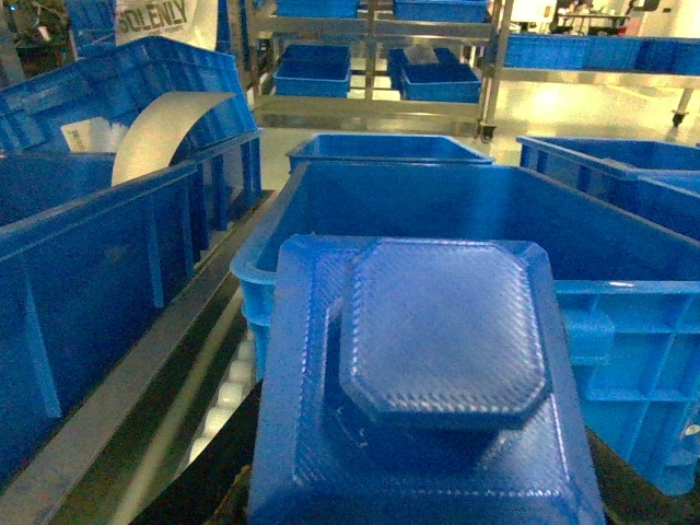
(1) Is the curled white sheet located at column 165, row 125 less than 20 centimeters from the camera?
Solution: no
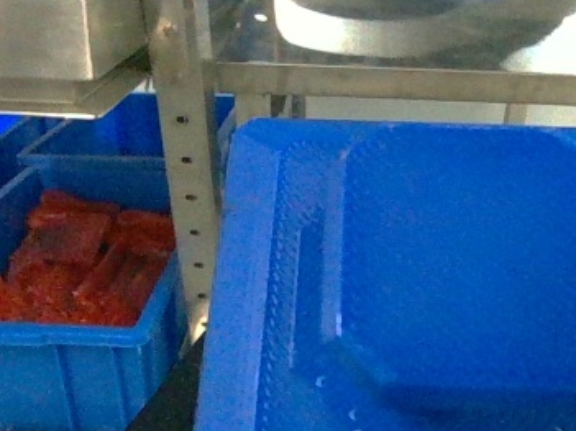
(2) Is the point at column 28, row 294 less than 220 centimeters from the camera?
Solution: yes
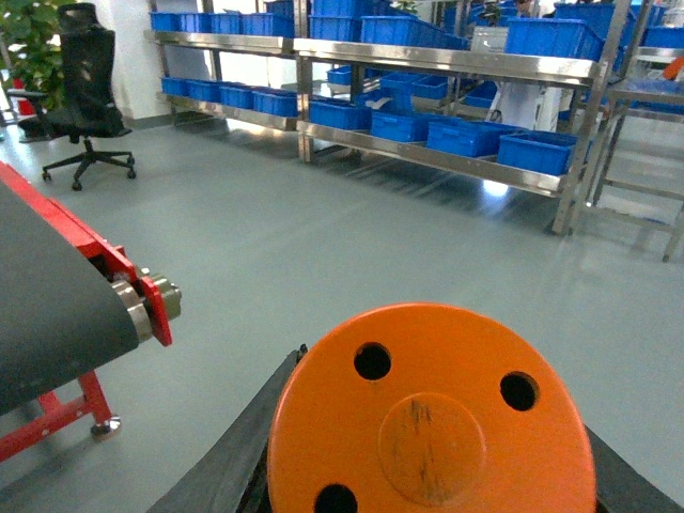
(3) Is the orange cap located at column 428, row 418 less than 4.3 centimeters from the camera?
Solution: no
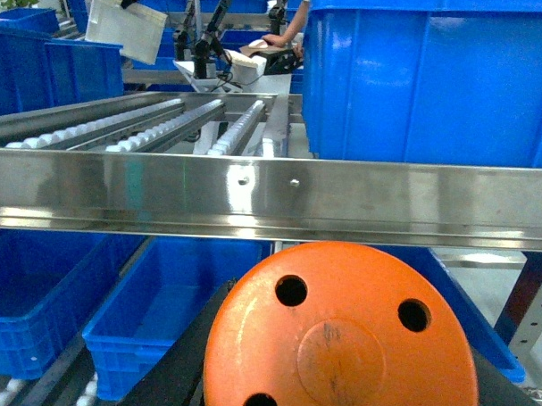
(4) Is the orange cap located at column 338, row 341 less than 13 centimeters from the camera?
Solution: yes
